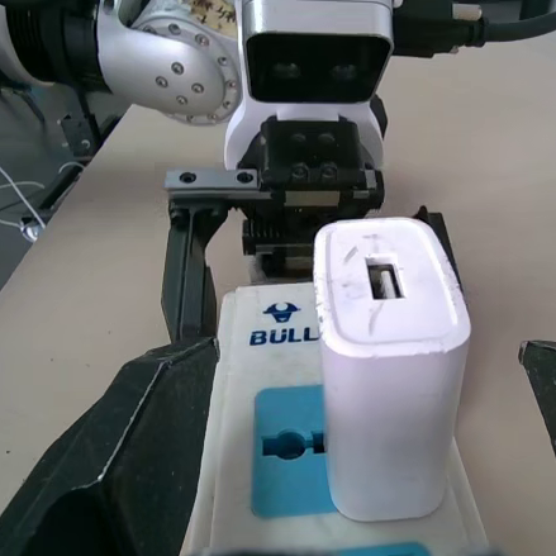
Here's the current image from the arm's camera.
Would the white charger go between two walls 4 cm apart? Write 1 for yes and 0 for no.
1
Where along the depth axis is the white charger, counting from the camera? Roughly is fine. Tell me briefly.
8 cm from the camera.
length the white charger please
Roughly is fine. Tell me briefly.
around 6 cm
